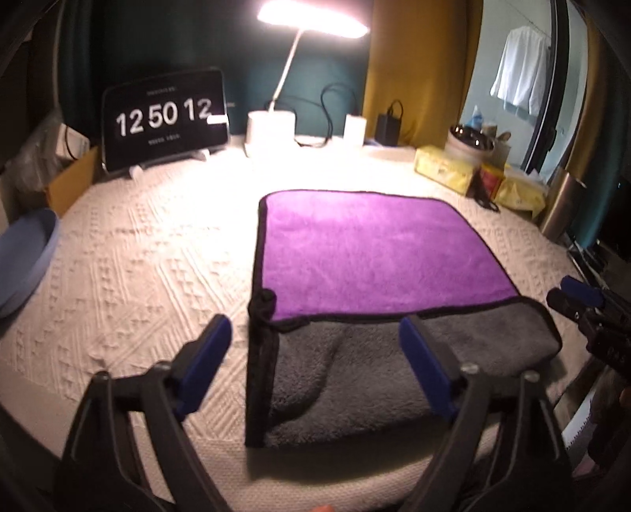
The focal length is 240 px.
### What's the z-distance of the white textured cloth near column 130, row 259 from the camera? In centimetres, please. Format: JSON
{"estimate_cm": 19.5}

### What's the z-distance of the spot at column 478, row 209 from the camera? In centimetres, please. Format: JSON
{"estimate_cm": 36.0}

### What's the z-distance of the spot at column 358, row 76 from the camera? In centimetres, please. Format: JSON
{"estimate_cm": 40.2}

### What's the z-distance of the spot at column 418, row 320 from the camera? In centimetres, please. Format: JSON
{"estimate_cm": 9.9}

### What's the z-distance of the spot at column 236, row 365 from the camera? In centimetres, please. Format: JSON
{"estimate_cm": 14.6}

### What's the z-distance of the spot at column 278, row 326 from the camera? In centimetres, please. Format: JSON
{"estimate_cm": 15.9}

